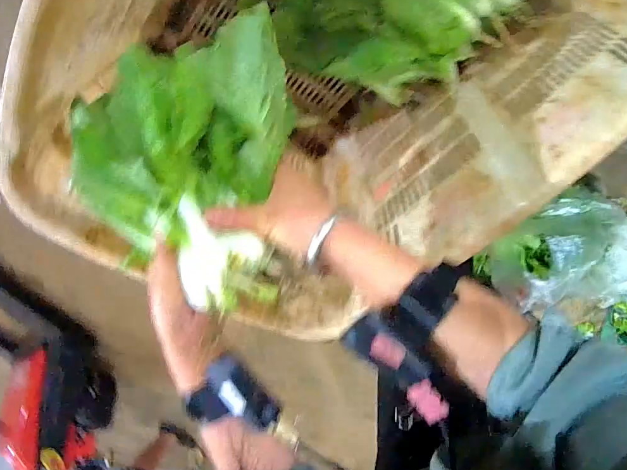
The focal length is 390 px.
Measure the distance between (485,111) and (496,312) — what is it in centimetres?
29.1

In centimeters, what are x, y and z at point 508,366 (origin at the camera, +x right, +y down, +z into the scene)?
(13.5, 9.2, 23.5)

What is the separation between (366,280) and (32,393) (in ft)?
4.11

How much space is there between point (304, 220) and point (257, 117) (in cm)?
9.7

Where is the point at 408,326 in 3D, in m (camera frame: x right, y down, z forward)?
(0.069, 0.067, 0.272)

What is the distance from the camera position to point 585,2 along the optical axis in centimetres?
32.8

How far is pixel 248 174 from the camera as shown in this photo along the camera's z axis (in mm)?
310

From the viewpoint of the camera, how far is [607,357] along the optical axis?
191mm

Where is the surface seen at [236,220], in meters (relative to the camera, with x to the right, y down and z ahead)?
(-0.058, -0.011, 0.289)

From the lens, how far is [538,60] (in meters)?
0.38

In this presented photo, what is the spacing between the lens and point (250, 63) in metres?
0.30

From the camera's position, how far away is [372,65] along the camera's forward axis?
481 millimetres

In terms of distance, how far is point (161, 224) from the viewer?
0.28 metres

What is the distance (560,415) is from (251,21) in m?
0.39

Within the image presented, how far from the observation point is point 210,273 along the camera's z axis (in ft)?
0.97

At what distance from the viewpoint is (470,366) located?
26.3 cm

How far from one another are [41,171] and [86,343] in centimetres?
99.0

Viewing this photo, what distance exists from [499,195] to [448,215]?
2.48 inches
